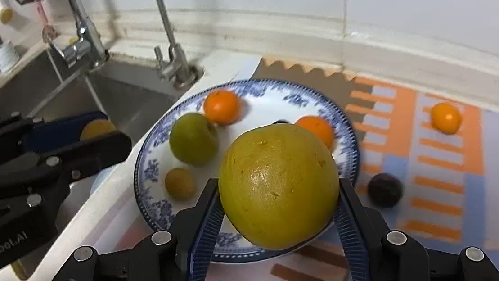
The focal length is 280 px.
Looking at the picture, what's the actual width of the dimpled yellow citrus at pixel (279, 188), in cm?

4.4 cm, roughly.

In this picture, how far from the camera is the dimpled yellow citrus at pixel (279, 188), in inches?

3.4 in or so.

